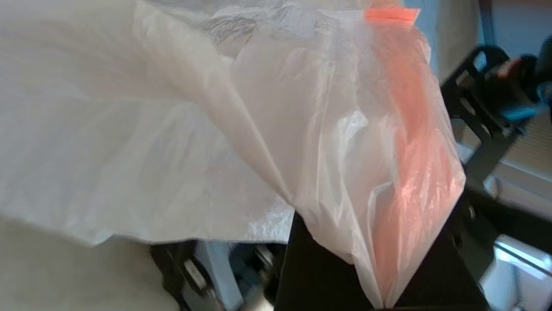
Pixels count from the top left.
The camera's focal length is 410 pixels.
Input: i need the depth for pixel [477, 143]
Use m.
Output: 0.589 meters.
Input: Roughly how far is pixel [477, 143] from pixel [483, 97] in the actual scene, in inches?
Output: 2.8 inches.
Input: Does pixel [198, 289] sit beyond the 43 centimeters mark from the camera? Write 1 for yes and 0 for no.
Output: 1
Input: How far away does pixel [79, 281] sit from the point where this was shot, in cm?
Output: 82.6 centimeters.
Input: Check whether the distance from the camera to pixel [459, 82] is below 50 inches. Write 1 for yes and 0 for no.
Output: 1
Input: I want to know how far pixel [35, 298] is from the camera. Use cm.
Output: 78.7 centimeters.
